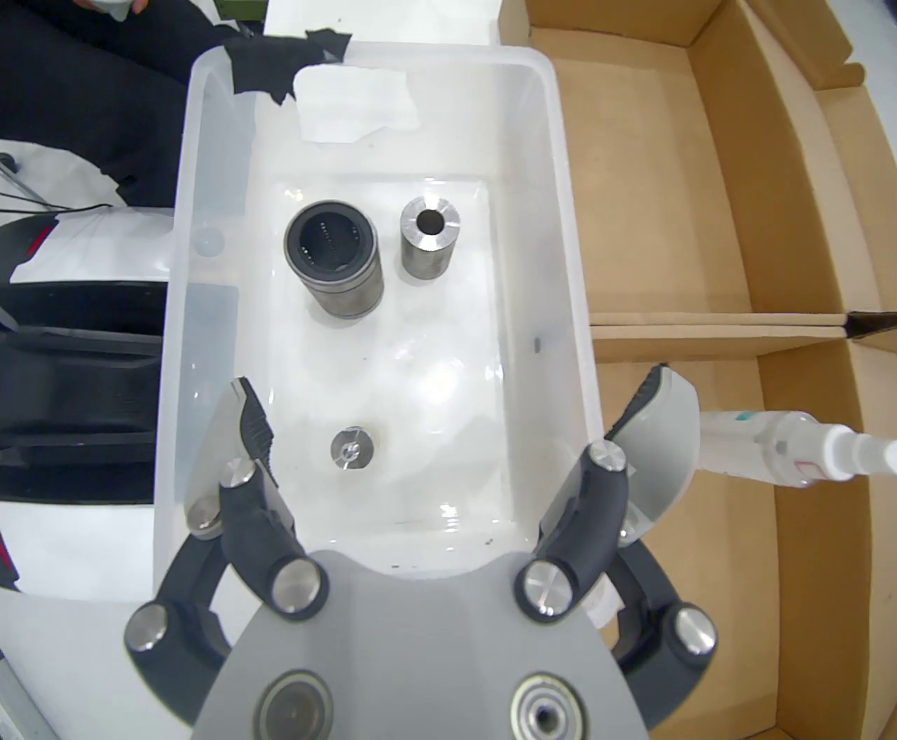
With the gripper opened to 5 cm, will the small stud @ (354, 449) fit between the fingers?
yes
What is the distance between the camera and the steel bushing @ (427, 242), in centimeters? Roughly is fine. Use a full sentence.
Looking through the camera, the steel bushing @ (427, 242) is about 21 cm away.
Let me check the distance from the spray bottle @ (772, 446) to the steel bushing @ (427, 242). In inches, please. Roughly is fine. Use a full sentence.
Between the spray bottle @ (772, 446) and the steel bushing @ (427, 242), the distance is 9 in.
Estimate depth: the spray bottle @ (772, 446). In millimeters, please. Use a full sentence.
From where the picture was taken, the spray bottle @ (772, 446) is about 156 mm away.
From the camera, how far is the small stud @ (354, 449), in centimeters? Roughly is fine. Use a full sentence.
From where the picture was taken, the small stud @ (354, 449) is about 20 cm away.
